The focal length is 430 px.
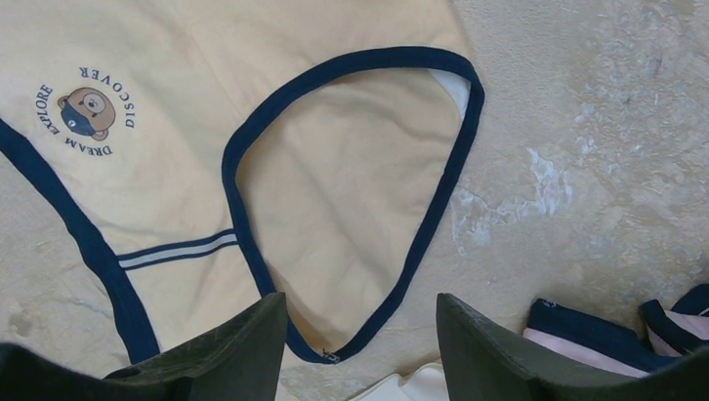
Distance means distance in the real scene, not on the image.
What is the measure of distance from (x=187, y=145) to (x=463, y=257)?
0.455 feet

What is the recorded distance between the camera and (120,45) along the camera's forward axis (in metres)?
0.188

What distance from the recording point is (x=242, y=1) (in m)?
0.180

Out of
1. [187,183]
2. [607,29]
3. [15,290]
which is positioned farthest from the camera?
[15,290]

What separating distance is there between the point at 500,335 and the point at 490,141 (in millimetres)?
111

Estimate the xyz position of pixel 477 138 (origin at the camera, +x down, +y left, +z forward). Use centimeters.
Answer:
(-2.8, -5.5, 18.7)

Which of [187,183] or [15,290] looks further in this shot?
[15,290]

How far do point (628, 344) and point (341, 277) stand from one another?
129mm

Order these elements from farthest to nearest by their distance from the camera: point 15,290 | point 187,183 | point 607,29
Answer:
point 15,290, point 187,183, point 607,29

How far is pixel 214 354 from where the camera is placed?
0.084 metres

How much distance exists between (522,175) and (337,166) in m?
0.084

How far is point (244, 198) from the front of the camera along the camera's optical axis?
0.202 meters

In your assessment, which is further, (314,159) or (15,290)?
(15,290)

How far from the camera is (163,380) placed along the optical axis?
0.064 meters

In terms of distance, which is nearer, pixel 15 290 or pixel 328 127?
pixel 328 127

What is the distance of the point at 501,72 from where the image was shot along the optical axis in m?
0.180

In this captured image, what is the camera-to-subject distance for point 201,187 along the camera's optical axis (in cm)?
20.1

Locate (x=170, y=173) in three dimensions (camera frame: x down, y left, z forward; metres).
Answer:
(-0.013, 0.086, 0.201)

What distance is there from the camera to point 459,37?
17.7 centimetres

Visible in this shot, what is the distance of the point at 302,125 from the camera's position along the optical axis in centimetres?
19.2

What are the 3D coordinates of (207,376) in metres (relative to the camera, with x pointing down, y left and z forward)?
(0.030, 0.025, 0.073)

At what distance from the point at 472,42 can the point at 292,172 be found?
97 millimetres

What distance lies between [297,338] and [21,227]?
14.9 cm
